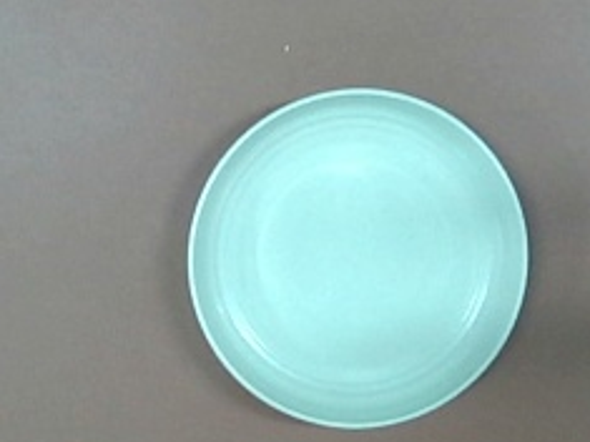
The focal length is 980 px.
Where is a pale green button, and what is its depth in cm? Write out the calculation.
Position in the image: (357, 242)
Edge pixels: (357, 89), (357, 428)
Size in the image = 428 - 89 = 339 px
Real size ≈ 18.2 cm
Depth = focal length * real size / size in the image = 980 * 18.2 / 339 = 52.6 cm
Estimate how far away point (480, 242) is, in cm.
52.7
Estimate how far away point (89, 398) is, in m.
0.548
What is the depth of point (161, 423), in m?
0.550
